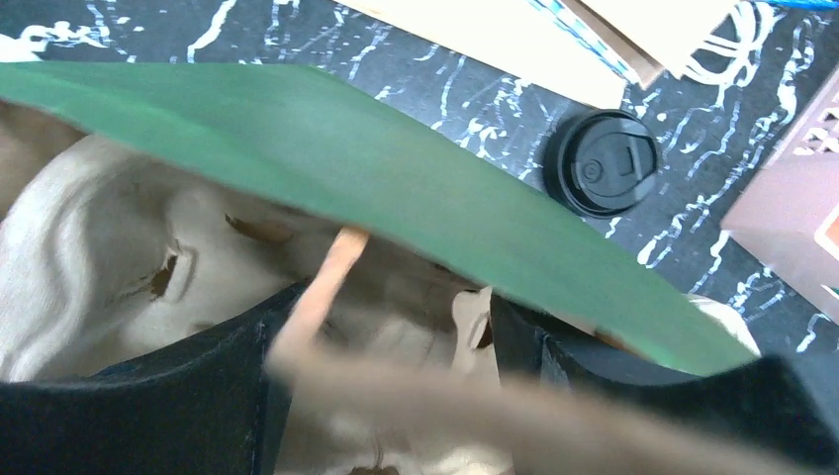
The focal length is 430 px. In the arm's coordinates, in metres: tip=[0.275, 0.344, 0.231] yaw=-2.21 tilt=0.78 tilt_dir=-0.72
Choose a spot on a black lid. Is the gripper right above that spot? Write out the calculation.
Black lid: pixel (602, 153)
Going straight down, the gripper lands at: (388, 238)
Offset right in the picture: about 0.166 m
Offset up in the picture: about 0.067 m
Picture right, in the arm's axes = (cos(yaw), sin(yaw)) = (cos(-2.21), sin(-2.21)) = (-0.597, -0.803)
Picture up, in the arm's axes = (-sin(yaw), cos(yaw)) = (0.803, -0.597)
Move = offset right * picture right + offset up * picture up = 0.166 * (-0.597, -0.803) + 0.067 * (0.803, -0.597) = (-0.045, -0.173) m
Goal = tip + move = (0.275, 0.344) + (-0.045, -0.173) = (0.230, 0.171) m
Length of the move = sqrt((-0.045)^2 + (-0.173)^2) = 0.179 m
Lined up (within 0.02 m)? 0.179 >= 0.02, so no
